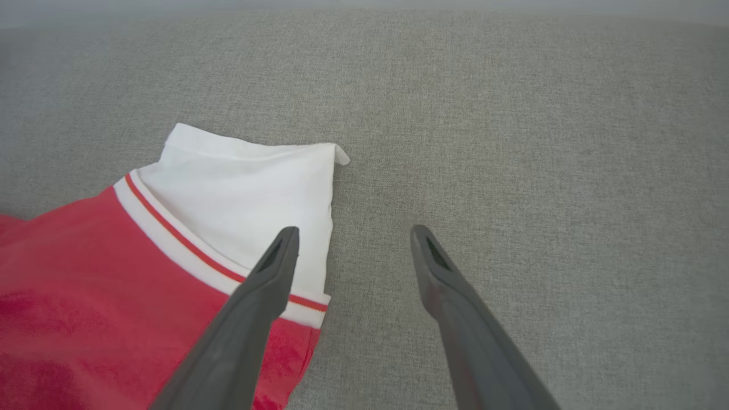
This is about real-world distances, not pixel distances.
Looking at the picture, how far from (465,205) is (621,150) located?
0.355 feet

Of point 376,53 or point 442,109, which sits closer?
point 442,109

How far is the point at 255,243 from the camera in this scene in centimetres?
15.9

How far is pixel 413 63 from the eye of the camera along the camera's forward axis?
0.205 meters

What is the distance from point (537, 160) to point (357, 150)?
11.4 centimetres

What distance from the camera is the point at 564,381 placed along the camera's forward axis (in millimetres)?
141

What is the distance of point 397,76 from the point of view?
7.96 inches

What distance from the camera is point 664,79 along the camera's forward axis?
0.187 meters

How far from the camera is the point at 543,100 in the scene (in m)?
0.187

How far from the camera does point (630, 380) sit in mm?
138

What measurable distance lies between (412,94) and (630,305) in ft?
0.591

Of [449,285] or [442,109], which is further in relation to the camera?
[442,109]

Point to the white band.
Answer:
(245, 188)

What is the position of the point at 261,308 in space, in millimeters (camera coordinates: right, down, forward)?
(-27, 28, 73)

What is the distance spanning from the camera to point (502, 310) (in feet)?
0.496

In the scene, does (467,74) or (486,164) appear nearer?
(486,164)

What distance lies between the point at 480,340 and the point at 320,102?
179 millimetres

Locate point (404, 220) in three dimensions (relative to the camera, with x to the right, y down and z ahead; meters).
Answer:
(0.025, 0.011, 0.168)
